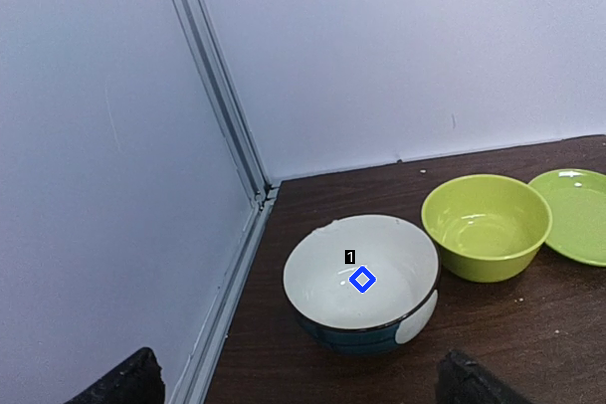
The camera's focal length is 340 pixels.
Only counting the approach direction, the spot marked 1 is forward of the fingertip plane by 15.4 cm.
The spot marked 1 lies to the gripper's right.
